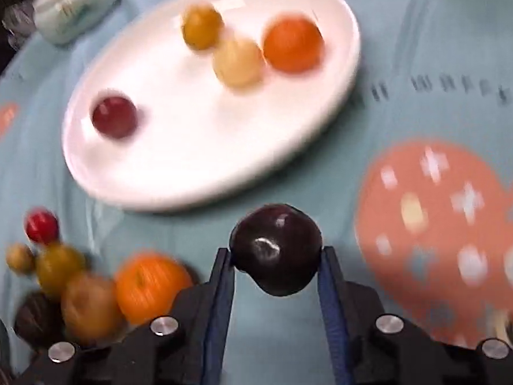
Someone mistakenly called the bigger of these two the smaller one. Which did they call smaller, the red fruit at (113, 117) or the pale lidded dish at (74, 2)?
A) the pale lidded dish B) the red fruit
A
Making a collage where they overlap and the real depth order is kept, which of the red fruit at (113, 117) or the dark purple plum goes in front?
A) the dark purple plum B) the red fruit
A
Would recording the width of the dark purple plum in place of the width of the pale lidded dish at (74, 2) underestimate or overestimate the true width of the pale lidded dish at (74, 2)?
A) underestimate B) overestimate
A
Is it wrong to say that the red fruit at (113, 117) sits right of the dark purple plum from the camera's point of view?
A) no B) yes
B
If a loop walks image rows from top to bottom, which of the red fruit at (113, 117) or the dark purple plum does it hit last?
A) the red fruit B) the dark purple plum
B
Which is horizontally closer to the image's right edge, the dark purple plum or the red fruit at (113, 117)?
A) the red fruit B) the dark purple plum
B
